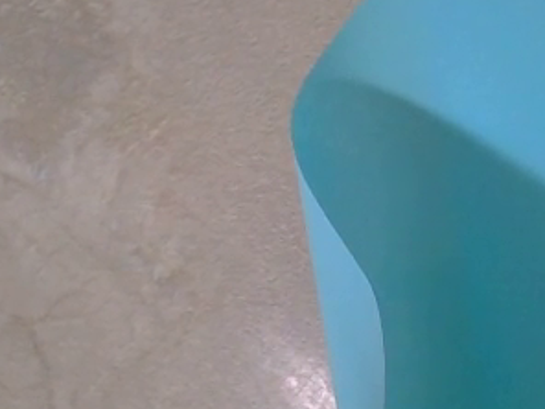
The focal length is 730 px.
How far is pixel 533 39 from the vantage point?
0.107 meters

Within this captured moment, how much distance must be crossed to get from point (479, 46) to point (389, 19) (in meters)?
0.019

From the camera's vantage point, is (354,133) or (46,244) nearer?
(354,133)

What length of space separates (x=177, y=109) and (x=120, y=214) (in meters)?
0.026

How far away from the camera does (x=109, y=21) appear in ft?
0.564

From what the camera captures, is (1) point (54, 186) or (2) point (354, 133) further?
(1) point (54, 186)

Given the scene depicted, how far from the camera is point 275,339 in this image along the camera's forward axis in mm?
135

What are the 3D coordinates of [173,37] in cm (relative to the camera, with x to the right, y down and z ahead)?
(-2.0, -3.5, 16.0)

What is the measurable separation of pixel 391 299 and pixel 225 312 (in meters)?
0.039

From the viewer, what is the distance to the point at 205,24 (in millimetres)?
155

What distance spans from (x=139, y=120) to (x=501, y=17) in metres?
0.083

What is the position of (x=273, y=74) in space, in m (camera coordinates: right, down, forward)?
(0.001, -0.025, 0.143)

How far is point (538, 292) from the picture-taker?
102 mm

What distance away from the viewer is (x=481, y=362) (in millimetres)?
106

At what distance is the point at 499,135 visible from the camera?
0.355 ft

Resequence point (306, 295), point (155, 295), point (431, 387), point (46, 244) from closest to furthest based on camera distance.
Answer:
point (431, 387), point (306, 295), point (155, 295), point (46, 244)

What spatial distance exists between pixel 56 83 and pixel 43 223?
3.3 centimetres

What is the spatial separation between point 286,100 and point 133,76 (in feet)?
0.138

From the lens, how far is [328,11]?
0.136m

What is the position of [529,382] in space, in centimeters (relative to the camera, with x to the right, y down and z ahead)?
(3.8, 2.6, 10.1)

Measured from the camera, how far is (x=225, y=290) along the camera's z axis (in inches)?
5.65

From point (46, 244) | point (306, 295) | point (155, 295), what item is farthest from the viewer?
point (46, 244)

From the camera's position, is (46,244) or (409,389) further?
(46,244)
